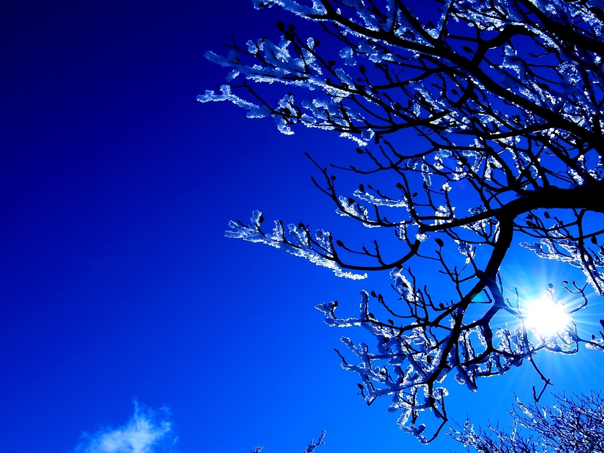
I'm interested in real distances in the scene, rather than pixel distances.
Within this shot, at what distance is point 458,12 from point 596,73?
1.18 meters

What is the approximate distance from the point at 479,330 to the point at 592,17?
8.57ft

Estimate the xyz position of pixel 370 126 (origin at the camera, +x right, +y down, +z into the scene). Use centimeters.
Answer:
(52, -75, 269)

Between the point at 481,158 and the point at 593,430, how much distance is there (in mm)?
12646

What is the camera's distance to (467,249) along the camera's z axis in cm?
371

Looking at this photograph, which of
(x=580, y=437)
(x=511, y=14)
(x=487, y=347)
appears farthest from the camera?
(x=580, y=437)

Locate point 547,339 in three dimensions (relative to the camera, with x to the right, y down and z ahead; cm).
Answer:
(220, 101, 302)

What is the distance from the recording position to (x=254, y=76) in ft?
7.73

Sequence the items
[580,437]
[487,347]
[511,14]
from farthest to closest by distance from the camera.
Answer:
[580,437] > [487,347] > [511,14]

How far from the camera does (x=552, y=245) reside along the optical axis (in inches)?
137

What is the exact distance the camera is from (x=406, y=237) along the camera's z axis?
2990 mm

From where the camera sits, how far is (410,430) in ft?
10.4

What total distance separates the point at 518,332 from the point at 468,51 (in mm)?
2520

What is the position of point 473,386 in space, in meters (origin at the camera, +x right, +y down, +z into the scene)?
(1.37, 1.28, 2.75)

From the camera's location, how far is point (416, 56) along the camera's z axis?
2.58m

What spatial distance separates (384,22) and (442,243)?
182 cm

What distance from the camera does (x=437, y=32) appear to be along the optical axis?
2106mm

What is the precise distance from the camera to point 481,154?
3244 millimetres

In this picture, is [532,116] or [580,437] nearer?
[532,116]

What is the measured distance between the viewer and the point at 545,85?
2322 mm

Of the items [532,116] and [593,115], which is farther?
[532,116]

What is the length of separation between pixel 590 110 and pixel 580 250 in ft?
4.38
